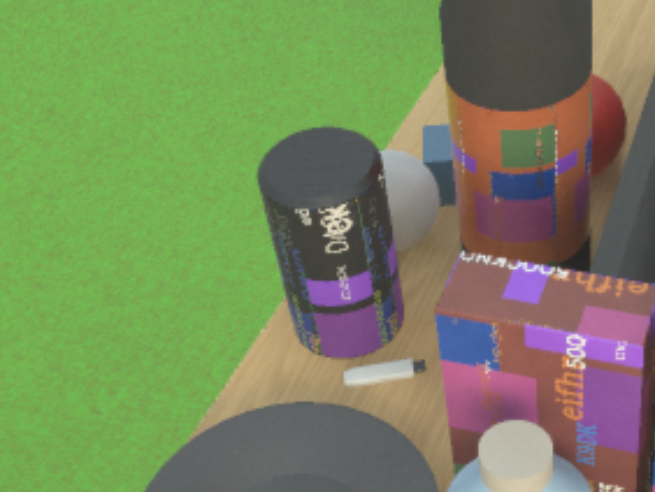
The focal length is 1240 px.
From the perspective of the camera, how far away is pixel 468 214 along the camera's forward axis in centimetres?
68.3

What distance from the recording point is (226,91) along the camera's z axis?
2318 millimetres

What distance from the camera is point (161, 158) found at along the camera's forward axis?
2.197m

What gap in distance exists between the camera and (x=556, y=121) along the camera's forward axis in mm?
620

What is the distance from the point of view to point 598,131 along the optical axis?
0.752m

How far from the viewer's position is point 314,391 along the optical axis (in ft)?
2.287

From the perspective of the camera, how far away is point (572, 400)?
0.512 meters

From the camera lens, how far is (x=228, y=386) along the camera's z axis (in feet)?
2.327

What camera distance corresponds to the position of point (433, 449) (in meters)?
0.654
